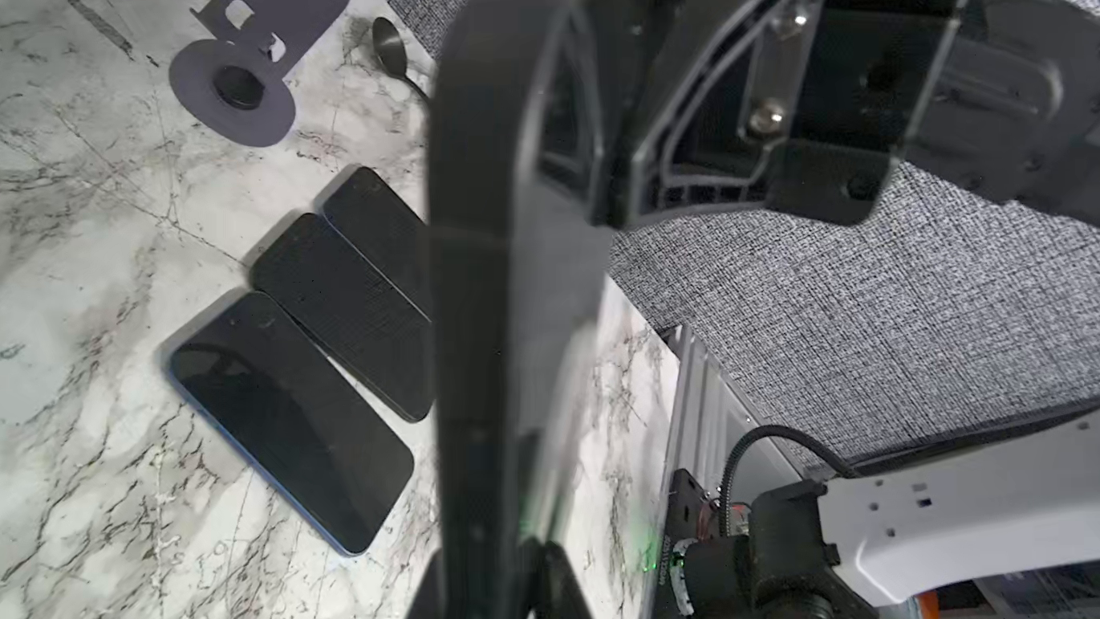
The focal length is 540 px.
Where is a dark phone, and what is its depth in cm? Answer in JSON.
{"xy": [251, 369], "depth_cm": 30.2}
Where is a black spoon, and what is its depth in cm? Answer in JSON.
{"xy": [390, 51], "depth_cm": 51.0}
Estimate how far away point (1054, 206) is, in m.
0.200
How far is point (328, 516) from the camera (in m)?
0.297
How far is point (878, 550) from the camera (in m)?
0.345
